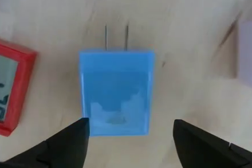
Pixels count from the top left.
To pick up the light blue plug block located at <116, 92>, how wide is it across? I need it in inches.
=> 1.7 in
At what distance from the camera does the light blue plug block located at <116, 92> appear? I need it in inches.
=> 4.4 in
